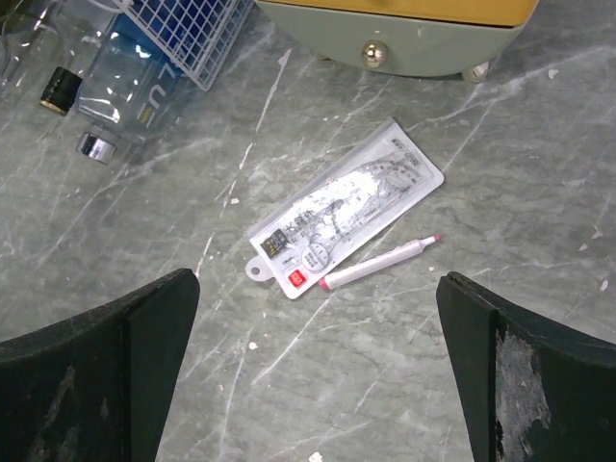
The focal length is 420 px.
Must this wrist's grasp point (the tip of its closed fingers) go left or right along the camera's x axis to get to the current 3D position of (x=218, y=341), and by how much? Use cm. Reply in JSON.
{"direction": "left", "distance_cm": 8.6}

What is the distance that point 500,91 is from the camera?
14.35 inches

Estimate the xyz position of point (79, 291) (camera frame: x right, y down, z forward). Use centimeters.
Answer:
(-24.3, 6.4, 45.8)

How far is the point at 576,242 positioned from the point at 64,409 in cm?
34.9

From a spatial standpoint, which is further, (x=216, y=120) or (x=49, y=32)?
(x=49, y=32)

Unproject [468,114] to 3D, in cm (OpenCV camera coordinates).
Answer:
(14.5, -10.6, 36.9)

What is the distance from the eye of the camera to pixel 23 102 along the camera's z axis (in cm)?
56.3

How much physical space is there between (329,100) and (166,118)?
0.632 ft

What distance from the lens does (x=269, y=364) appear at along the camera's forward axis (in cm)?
37.1

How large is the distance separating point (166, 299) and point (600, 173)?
13.66 inches

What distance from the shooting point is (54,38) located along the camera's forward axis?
57.4 centimetres

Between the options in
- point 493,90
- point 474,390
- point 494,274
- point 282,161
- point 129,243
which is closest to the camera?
point 474,390

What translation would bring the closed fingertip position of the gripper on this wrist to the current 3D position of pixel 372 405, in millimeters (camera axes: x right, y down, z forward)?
(49, 123, 185)

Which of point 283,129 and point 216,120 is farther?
point 216,120

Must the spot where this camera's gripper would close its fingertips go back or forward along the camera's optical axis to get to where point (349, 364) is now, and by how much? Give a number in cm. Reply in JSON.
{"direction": "forward", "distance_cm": 19.9}

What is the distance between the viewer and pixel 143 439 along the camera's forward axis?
0.364 ft

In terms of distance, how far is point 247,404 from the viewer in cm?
36.8

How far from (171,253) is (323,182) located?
0.172 metres

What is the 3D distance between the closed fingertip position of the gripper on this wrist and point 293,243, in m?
0.239

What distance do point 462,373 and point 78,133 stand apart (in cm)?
53.7

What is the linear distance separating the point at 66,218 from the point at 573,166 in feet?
1.705

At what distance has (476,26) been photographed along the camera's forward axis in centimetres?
28.6

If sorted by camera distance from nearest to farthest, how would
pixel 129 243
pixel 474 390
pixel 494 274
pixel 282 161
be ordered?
pixel 474 390 < pixel 494 274 < pixel 282 161 < pixel 129 243

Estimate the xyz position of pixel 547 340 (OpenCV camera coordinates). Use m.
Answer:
(0.047, 0.022, 0.080)

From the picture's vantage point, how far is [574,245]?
31.5 centimetres

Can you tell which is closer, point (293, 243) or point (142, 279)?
point (293, 243)

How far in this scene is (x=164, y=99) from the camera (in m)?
0.466
